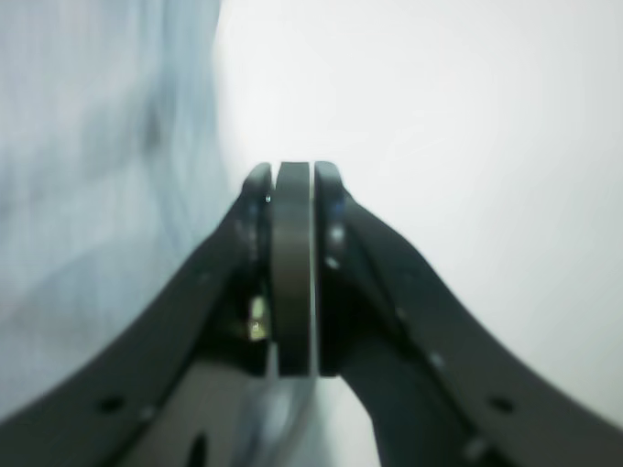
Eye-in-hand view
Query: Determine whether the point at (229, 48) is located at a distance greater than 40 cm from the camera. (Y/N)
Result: N
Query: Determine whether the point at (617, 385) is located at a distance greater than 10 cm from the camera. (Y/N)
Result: Y
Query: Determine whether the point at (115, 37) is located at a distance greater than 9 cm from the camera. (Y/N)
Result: Y
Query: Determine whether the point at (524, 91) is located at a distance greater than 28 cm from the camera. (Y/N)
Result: N
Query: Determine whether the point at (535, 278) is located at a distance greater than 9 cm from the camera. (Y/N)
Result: Y
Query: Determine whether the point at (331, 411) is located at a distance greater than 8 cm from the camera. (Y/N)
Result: Y
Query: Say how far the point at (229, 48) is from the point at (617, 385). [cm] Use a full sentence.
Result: The estimated distance from the point at (617, 385) to the point at (229, 48) is 22.5 cm.
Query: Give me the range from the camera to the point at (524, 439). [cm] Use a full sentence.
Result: The distance between the lens and the point at (524, 439) is 5.2 cm.
